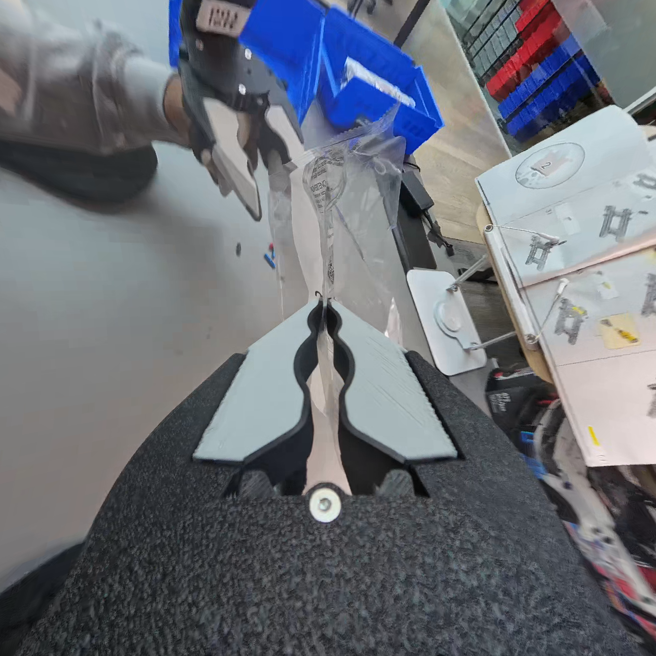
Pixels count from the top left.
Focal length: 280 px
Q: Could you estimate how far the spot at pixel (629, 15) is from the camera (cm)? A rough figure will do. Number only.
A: 268
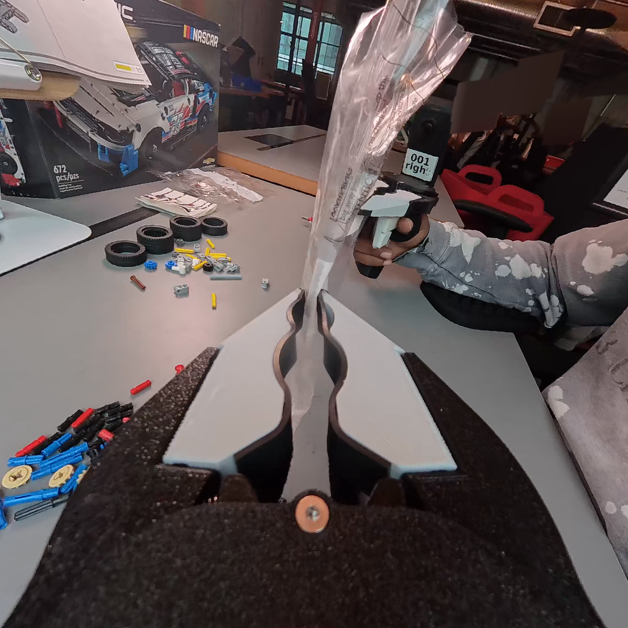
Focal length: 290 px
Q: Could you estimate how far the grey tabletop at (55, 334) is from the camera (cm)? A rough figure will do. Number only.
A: 25
